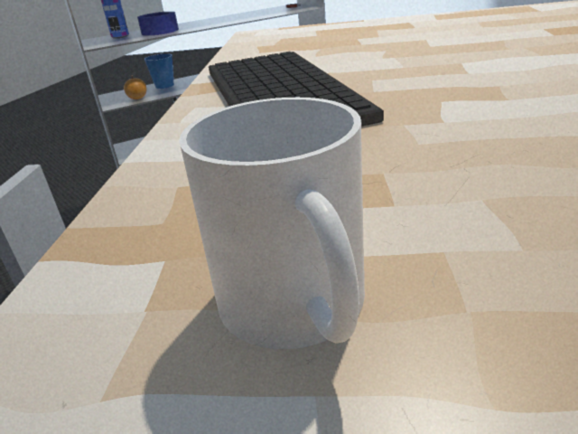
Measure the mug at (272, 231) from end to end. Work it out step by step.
Physical size ≈ 12.3 cm
Edges: (269, 99), (276, 348)
Size in the image = sqrt((276 - 269)^2 + (348 - 99)^2) = 249 px
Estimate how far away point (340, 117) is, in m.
0.226
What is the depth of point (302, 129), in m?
0.247
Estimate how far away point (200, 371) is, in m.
0.220
